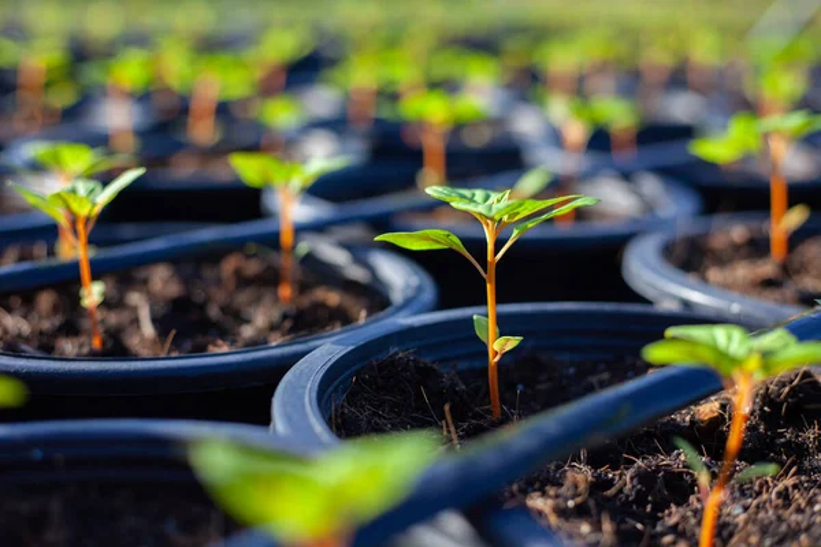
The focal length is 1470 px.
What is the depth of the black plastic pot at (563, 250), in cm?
59.7
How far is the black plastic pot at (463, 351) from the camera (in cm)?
46.5
